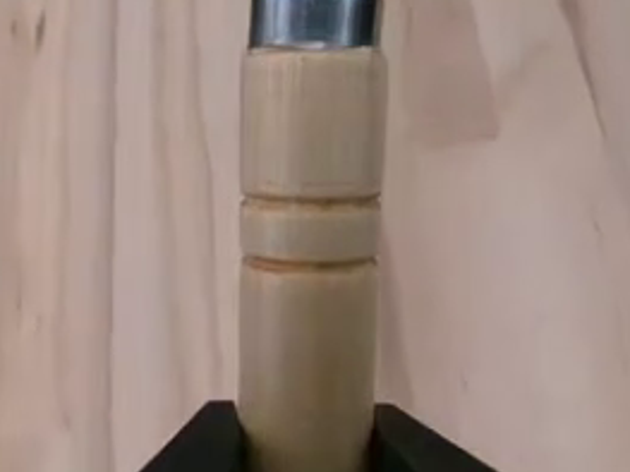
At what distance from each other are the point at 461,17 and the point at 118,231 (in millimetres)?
223

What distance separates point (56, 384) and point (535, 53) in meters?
0.305

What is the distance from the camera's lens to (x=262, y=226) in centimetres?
9.0

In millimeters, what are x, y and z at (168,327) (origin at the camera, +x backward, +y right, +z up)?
(-387, -75, -46)

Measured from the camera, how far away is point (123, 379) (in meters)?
0.377

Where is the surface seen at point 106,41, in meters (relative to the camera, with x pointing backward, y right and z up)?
(-0.478, -0.129, 0.119)

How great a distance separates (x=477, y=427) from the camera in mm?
348

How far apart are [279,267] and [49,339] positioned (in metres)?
0.335

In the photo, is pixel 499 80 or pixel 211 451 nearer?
pixel 211 451

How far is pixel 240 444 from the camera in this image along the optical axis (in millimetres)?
92

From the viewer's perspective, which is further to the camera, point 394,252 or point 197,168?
point 197,168

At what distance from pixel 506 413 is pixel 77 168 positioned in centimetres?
26.6

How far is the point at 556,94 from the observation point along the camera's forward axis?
0.422m

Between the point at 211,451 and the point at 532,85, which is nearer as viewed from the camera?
the point at 211,451

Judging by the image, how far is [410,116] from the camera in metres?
0.427

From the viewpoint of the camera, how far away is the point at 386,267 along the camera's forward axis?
15.28 inches

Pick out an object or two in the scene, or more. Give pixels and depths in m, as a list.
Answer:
- rake (310, 283): 0.090 m

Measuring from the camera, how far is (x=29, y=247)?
418 millimetres
